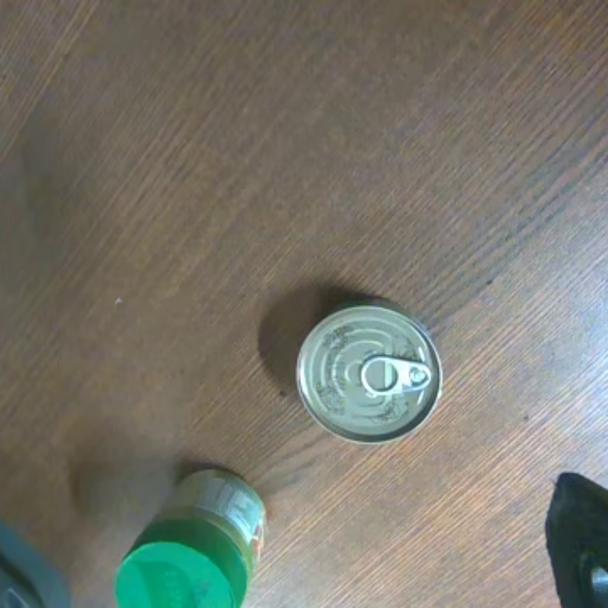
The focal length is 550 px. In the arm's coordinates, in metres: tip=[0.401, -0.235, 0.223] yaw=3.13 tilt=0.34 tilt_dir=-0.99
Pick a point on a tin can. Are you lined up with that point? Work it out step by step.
Tin can: at (369, 369)
Where the gripper would land: (344, 312)
Gap right in the image ≈ 0.014 m
Gap up in the image ≈ -0.030 m
Image right, in the arm's axes = (cos(yaw), sin(yaw)) = (cos(3.13), sin(3.13)) = (-1.000, 0.012)
Image up, in the arm's axes = (-sin(yaw), cos(yaw)) = (-0.012, -1.000)
Move = gap right * image right + gap up * image up = 0.014 * (-1.000, 0.012) + (-0.030) * (-0.012, -1.000) = (-0.014, 0.030) m
New position = tip + move = (0.401, -0.235) + (-0.014, 0.030) = (0.387, -0.205) m
Length of the move = sqrt((-0.014)^2 + 0.030^2) = 0.033 m
Lined up (within 0.02 m)? 0.033 >= 0.02, so no
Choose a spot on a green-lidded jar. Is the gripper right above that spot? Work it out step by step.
Green-lidded jar: at (190, 564)
Where the gripper would land: (344, 312)
Gap right in the image ≈ -0.071 m
Gap up in the image ≈ -0.123 m
Image right, in the arm's axes = (cos(yaw), sin(yaw)) = (cos(3.13), sin(3.13)) = (-1.000, 0.012)
Image up, in the arm's axes = (-sin(yaw), cos(yaw)) = (-0.012, -1.000)
Move = gap right * image right + gap up * image up = -0.071 * (-1.000, 0.012) + (-0.123) * (-0.012, -1.000) = (0.072, 0.122) m
New position = tip + move = (0.401, -0.235) + (0.072, 0.122) = (0.473, -0.113) m
Length of the move = sqrt(0.072^2 + 0.122^2) = 0.142 m
Lined up (within 0.02 m)? 0.142 >= 0.02, so no
